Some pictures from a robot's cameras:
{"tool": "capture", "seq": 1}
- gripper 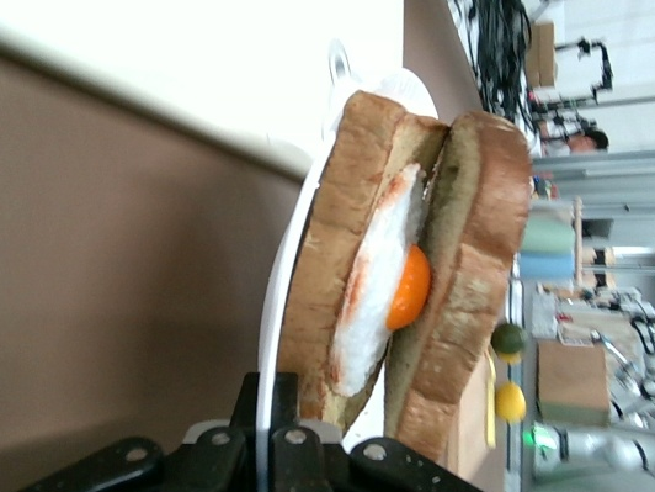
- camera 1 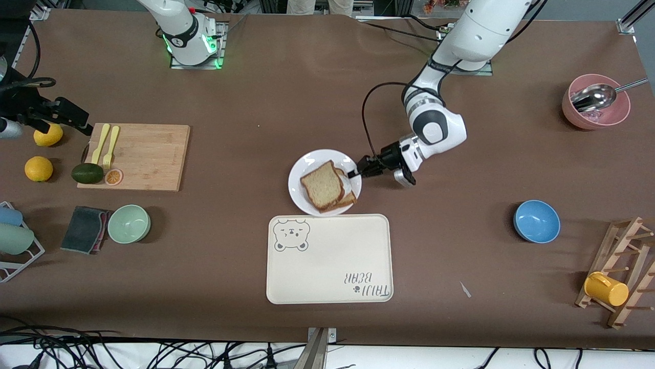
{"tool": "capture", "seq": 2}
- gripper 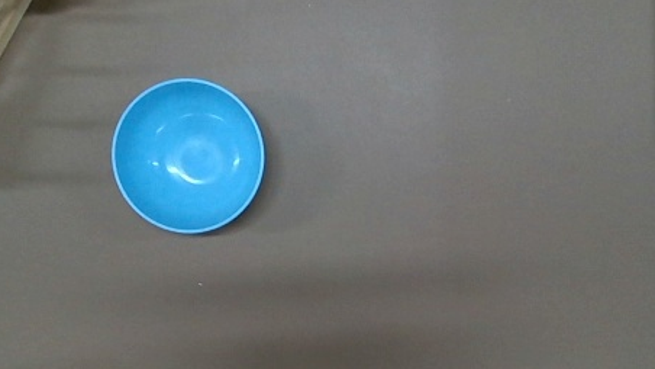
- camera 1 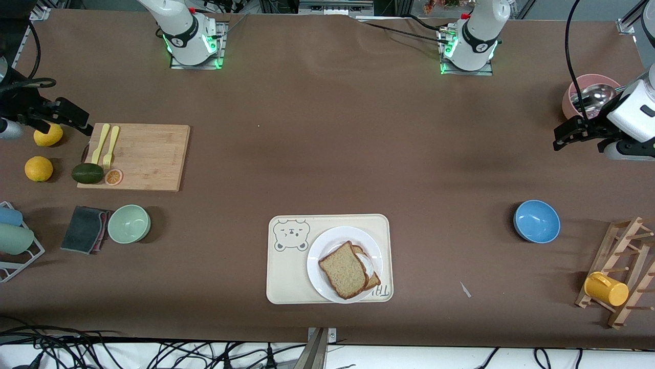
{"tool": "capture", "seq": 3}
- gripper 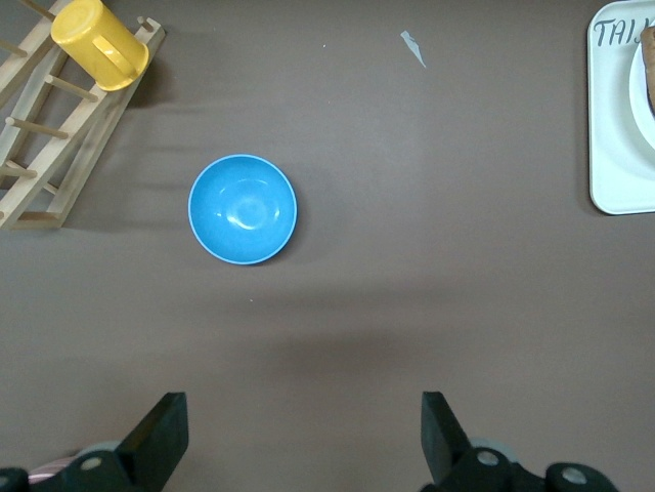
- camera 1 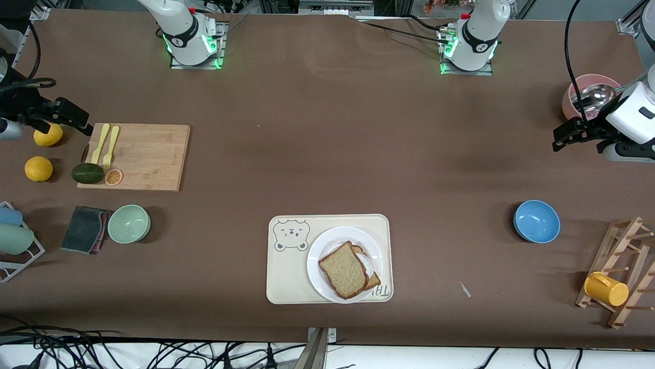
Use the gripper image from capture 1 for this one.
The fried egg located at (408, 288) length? 9 cm or so.
